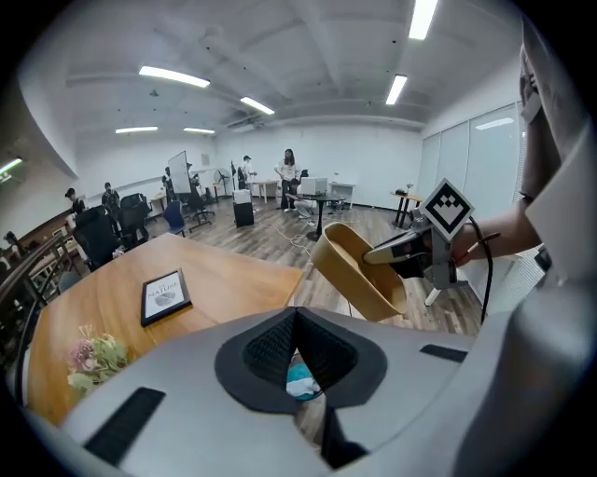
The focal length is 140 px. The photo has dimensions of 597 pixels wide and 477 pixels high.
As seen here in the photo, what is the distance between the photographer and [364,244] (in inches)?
9.52

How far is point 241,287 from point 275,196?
5.149 metres

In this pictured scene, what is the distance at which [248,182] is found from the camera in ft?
13.642

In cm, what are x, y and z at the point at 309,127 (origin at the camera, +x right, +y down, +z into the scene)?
(46.2, -367.1, 390.9)

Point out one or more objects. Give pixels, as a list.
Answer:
- trash bin (299, 380)

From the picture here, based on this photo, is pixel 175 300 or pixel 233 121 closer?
pixel 175 300

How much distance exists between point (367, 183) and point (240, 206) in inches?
148.06

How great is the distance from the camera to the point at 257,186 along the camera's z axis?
570.5 cm

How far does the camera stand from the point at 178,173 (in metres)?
2.482

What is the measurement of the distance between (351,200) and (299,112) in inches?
129.28

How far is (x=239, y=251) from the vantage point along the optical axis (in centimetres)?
205.4

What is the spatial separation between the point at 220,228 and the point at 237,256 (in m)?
2.720

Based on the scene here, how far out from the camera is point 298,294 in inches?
52.42

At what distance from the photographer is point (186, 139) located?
394.5cm

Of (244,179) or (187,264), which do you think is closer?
(187,264)

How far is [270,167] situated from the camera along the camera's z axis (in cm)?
491.9

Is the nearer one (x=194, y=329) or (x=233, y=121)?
(x=194, y=329)

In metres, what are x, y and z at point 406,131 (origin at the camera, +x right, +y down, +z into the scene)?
(3.287, -3.157, 2.898)
